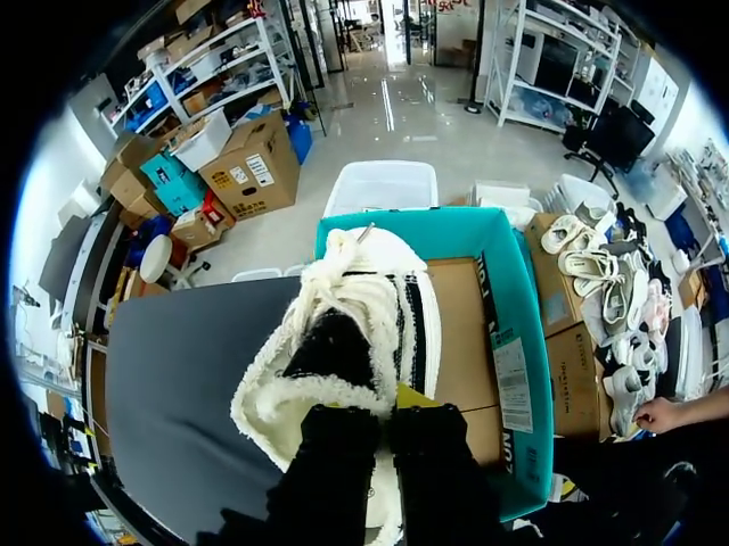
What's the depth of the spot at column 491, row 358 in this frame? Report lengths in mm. roughly 315 millimeters
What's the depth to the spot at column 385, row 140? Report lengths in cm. roughly 173.3 centimeters
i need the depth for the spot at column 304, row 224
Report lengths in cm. roughly 143.7 centimeters
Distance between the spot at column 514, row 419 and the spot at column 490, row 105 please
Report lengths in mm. roughly 2980 millimeters
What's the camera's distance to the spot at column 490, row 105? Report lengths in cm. roughly 187.7 centimeters
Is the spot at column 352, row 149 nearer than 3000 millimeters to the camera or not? yes
